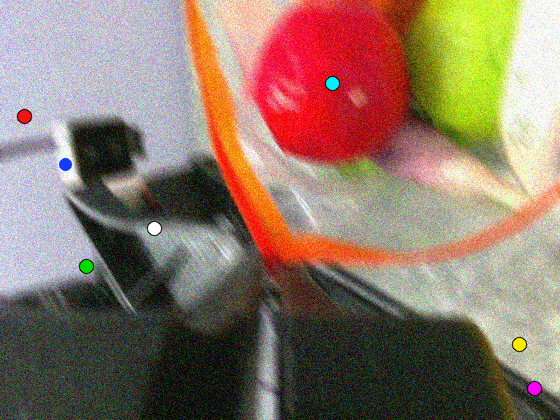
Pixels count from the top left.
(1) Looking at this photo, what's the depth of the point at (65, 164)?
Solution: I'd estimate 23.7 cm.
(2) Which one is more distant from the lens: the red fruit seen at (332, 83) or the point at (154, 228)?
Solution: The point at (154, 228) is the more distant one.
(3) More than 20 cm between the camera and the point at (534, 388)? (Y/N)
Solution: Y
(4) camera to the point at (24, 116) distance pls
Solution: Estimated at 50.3 cm.
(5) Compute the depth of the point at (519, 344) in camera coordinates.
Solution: Depth: 26.8 cm.
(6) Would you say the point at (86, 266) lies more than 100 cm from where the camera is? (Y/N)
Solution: N
